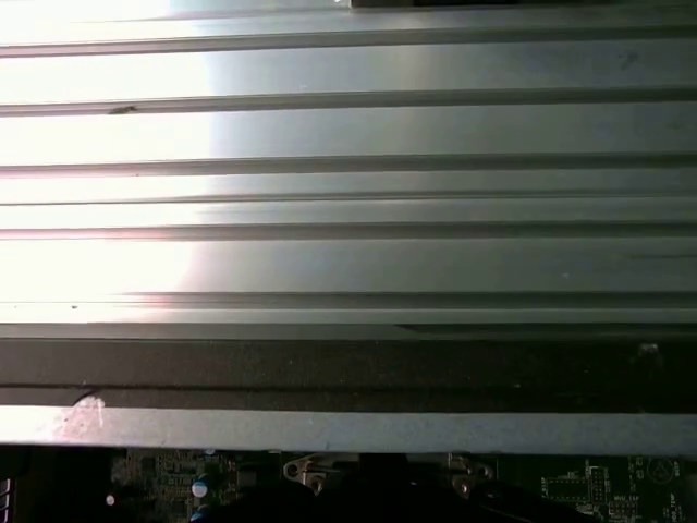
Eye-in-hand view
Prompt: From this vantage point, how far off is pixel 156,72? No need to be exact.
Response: 26 centimetres

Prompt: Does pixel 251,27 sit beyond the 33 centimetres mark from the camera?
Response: No

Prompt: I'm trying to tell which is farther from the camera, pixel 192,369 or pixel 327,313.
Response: Pixel 327,313

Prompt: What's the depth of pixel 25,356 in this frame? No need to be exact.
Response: 7 centimetres

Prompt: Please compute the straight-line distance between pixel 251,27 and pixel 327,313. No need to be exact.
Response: 18 centimetres

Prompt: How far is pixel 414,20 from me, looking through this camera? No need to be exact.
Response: 25 centimetres

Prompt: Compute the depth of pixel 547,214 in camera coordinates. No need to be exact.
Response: 24 centimetres

